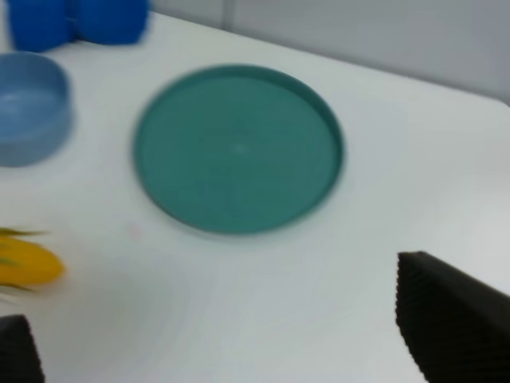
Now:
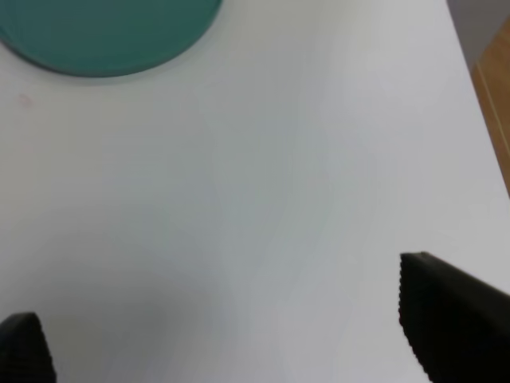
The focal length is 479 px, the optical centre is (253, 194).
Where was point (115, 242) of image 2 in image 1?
out of view
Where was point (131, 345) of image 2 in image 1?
out of view
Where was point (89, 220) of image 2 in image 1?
out of view
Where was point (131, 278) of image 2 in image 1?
out of view
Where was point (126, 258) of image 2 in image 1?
out of view
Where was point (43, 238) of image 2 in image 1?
out of view
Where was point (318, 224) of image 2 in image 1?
out of view
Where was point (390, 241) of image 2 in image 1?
out of view
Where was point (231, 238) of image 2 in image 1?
out of view
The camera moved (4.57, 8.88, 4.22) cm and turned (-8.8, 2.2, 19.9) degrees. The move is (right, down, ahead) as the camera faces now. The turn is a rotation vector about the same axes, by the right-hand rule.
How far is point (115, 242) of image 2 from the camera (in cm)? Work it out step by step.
In image 1: out of view, so can't triangulate
Depth by eye: about 28.5 cm
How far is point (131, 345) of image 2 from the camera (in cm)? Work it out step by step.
In image 1: out of view, so can't triangulate
Depth by eye: about 25.5 cm
